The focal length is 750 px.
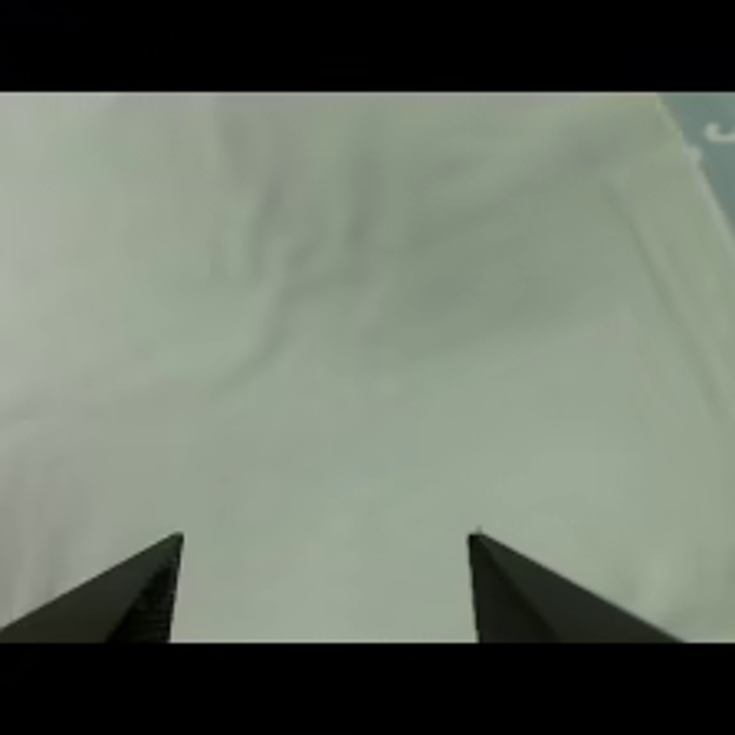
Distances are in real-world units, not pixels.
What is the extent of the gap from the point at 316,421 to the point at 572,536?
0.100m

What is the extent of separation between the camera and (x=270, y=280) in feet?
0.918

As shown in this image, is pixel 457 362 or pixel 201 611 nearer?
pixel 457 362

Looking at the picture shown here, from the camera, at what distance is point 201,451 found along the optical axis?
1.061 ft

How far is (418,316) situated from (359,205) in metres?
0.042

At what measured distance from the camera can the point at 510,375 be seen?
0.237 m

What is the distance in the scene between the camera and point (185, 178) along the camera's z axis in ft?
0.953

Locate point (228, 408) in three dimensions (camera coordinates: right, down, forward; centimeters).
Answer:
(-3.7, 0.0, 30.8)

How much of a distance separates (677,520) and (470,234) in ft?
0.343

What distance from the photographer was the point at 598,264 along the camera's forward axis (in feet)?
0.700

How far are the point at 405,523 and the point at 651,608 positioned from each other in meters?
0.085

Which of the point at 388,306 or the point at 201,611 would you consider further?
the point at 201,611

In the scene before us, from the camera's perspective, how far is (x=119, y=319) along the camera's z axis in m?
0.332

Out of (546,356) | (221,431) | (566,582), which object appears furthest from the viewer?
(221,431)

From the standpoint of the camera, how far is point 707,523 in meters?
0.215

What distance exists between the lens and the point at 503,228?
226 millimetres

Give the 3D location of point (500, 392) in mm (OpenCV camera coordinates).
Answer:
(58, -5, 240)

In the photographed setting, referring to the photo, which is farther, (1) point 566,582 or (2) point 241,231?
(2) point 241,231

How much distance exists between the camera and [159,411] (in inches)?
13.09

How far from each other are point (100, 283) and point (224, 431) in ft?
0.292

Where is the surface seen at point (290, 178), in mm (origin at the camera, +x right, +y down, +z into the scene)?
(-10, -81, 264)

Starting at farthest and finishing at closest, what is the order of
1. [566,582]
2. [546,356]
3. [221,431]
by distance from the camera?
[221,431], [546,356], [566,582]

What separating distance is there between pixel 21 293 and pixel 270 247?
155 millimetres
